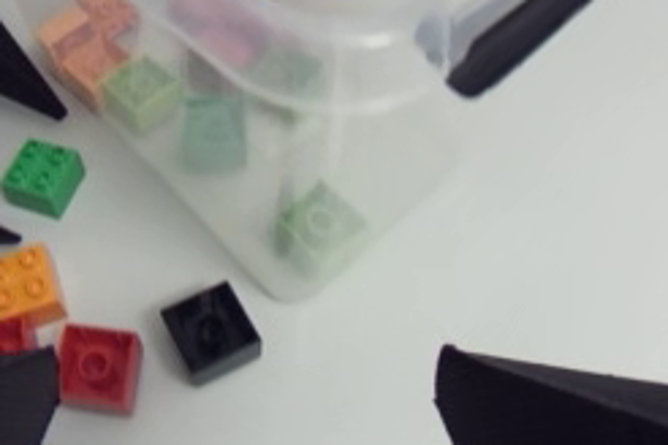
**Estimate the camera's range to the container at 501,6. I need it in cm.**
14.2 centimetres.

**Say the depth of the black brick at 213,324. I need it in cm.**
25.5 centimetres.

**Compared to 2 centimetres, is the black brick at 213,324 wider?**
Yes.

